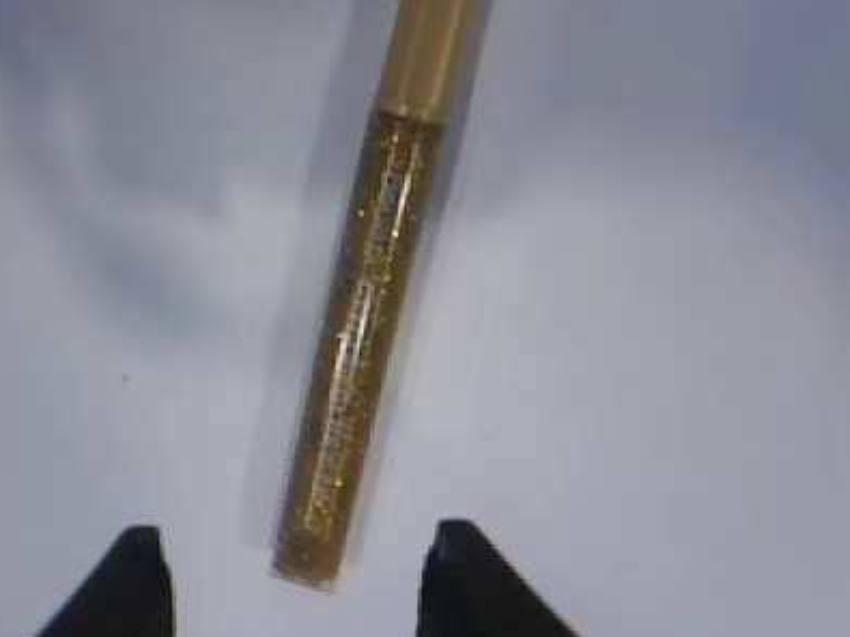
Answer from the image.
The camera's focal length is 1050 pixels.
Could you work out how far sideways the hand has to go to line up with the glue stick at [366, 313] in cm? 1.6 cm to the right
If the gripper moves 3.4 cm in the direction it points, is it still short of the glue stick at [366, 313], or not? yes
